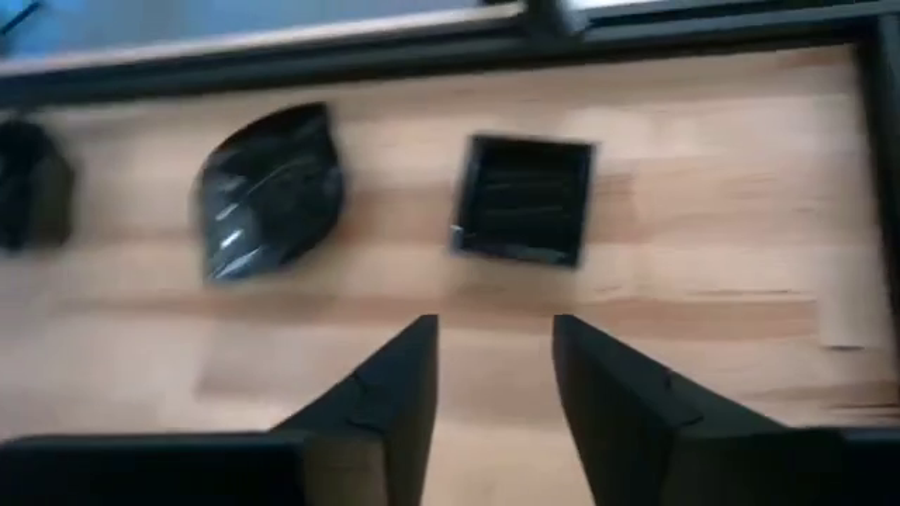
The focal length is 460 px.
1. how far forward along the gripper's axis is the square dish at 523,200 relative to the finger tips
Something like 12.3 centimeters.
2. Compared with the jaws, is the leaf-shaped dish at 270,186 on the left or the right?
Left, that's it.
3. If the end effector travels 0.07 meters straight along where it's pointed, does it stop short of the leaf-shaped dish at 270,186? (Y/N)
Y
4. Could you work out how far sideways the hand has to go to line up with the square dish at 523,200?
2.1 centimeters right to line up with the square dish at 523,200.
